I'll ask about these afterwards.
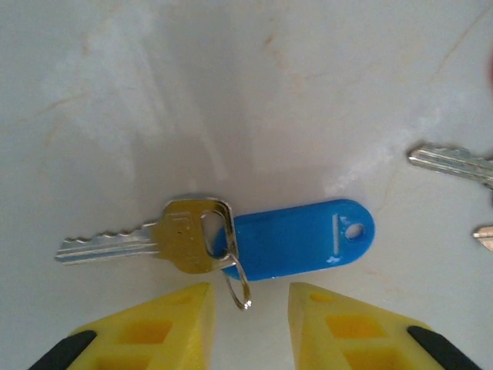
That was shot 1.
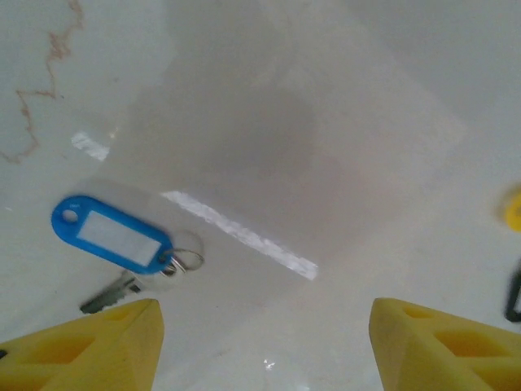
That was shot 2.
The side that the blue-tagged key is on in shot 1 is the right.
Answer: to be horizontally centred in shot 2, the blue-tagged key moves right.
